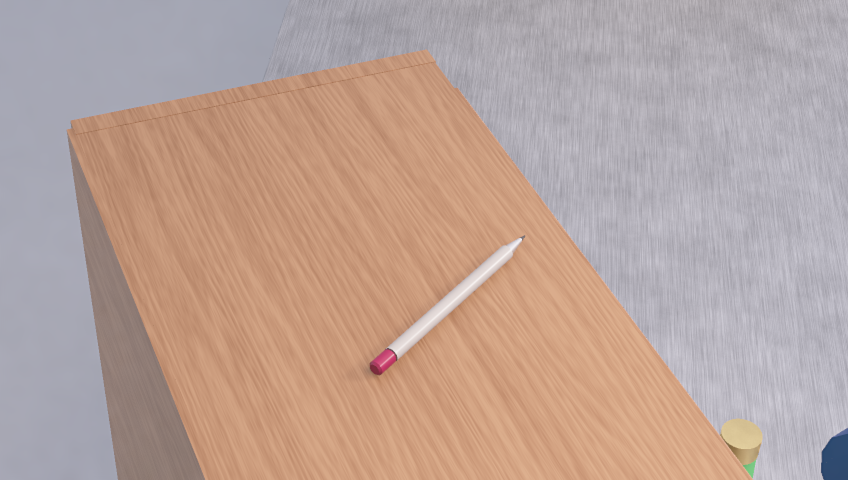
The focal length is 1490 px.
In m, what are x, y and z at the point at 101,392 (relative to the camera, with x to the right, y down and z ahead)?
(-0.552, 0.261, 2.557)

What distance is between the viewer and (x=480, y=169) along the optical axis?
763mm

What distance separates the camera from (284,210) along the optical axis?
2.402ft

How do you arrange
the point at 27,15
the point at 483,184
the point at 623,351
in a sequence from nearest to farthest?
the point at 623,351 < the point at 483,184 < the point at 27,15

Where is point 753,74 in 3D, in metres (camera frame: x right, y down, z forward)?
(0.413, -0.208, 1.872)

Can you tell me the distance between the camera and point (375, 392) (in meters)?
0.640

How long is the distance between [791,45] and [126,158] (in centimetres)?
134.1

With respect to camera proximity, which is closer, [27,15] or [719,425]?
[719,425]

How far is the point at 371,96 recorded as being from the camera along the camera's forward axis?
0.810 metres

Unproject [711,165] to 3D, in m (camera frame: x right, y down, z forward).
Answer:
(0.332, -0.086, 1.724)

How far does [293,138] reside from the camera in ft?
2.552

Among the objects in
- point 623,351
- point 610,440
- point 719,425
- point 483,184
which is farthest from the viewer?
point 719,425

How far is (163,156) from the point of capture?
2.501ft

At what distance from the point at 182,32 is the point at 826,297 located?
218.6 cm

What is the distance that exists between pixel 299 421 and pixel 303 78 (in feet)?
0.837

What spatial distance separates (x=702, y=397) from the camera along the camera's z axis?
143.7 centimetres

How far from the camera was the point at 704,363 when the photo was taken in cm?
147.3

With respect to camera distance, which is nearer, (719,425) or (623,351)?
(623,351)

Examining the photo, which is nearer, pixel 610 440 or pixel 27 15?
pixel 610 440

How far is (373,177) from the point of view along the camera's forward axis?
0.755 m

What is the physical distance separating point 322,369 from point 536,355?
9.5cm

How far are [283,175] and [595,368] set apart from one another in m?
0.197

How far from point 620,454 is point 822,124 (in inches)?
49.71
